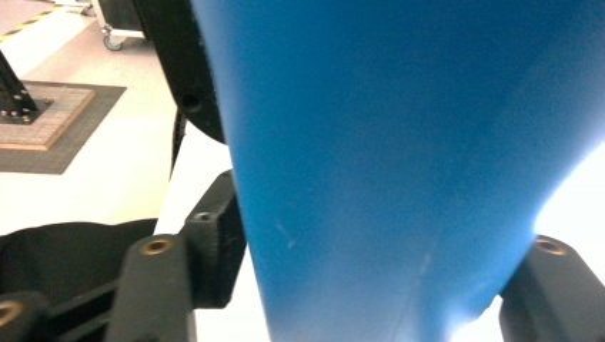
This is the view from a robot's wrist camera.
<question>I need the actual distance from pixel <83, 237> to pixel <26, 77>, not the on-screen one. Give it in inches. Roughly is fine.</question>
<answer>66 inches</answer>
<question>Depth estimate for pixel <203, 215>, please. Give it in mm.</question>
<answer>82 millimetres</answer>
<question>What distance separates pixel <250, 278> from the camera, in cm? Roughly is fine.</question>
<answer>20 centimetres</answer>
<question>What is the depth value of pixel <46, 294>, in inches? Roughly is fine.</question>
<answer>10 inches</answer>
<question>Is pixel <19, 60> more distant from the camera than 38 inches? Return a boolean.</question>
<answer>true</answer>
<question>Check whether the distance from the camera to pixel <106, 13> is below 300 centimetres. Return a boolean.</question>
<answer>true</answer>
